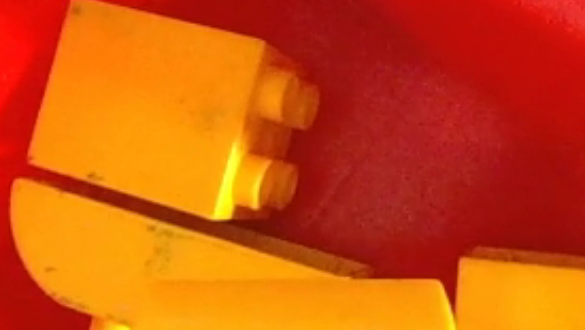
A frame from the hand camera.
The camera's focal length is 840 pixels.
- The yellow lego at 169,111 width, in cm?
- 3 centimeters wide.
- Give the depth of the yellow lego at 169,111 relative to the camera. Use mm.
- Somewhere near 143 millimeters.
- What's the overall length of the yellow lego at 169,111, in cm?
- About 4 centimeters, I think.
